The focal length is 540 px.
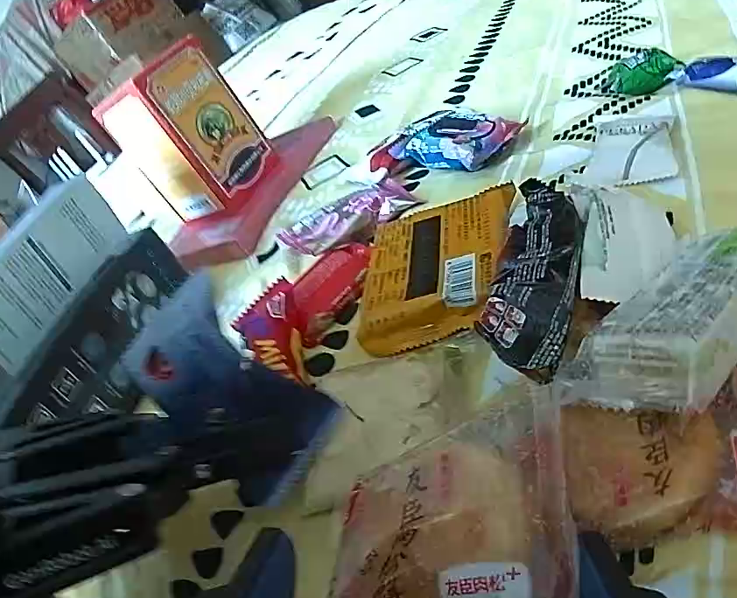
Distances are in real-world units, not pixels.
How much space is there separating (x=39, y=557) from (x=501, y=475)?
119mm

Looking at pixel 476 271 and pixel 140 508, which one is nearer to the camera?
pixel 140 508

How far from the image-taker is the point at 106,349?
12.21 inches

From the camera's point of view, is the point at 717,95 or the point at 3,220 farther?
the point at 3,220

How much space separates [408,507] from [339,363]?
0.126m

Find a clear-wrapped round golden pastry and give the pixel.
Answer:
[448, 565]

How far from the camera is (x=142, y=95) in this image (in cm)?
35.6

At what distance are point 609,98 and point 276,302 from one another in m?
0.251

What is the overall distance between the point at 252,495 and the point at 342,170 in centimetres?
27.5

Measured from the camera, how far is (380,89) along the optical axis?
0.507 meters

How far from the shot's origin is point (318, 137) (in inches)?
18.37

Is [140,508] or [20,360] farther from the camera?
[20,360]

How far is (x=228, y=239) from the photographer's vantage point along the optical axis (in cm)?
39.4

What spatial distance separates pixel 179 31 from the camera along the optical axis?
5.718 ft

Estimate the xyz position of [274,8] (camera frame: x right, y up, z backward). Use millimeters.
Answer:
(-484, 1431, -2322)

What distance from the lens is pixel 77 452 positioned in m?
0.182

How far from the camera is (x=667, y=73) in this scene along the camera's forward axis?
0.293 metres

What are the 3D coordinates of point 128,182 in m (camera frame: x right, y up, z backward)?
(-0.394, 0.205, -0.812)
